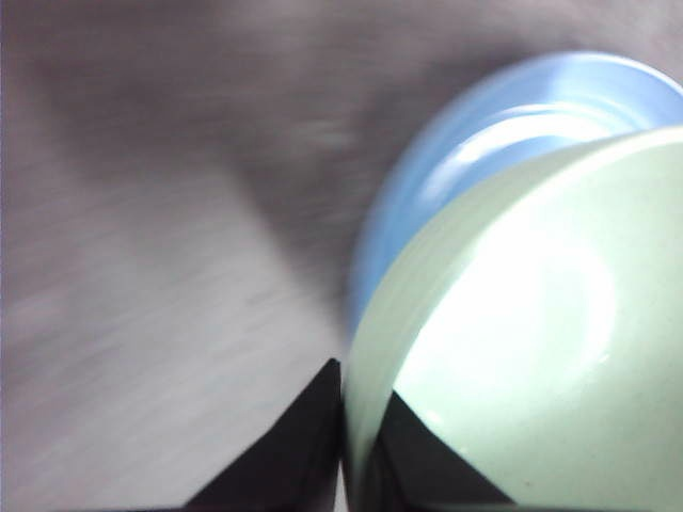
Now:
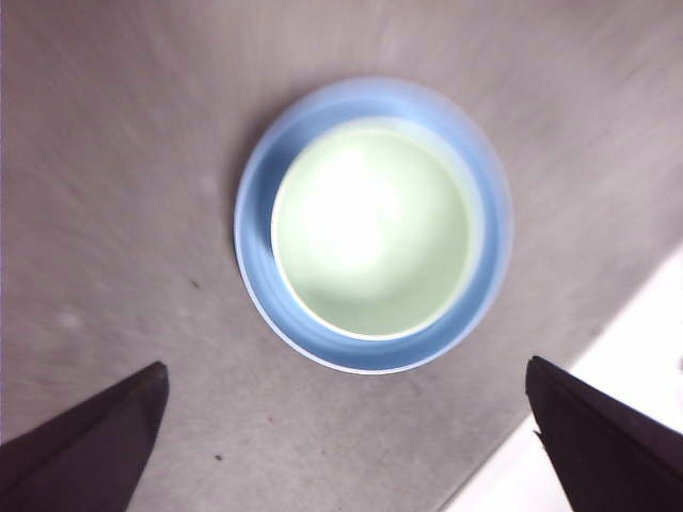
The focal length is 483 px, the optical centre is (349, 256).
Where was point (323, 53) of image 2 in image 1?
out of view
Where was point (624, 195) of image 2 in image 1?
out of view
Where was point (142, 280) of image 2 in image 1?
[174, 272]
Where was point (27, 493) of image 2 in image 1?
on the gripper
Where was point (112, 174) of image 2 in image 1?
[170, 70]
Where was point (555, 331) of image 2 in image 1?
out of view
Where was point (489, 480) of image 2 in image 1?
out of view
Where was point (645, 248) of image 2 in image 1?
out of view
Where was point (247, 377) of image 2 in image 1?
hidden
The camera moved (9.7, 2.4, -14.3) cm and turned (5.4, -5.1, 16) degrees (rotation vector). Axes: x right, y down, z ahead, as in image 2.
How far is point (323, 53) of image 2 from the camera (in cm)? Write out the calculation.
Same point in image 1: out of view, so can't triangulate
Estimated depth: about 35.7 cm
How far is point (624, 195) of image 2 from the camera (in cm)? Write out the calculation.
Same point in image 1: out of view, so can't triangulate
Estimated depth: about 41.8 cm
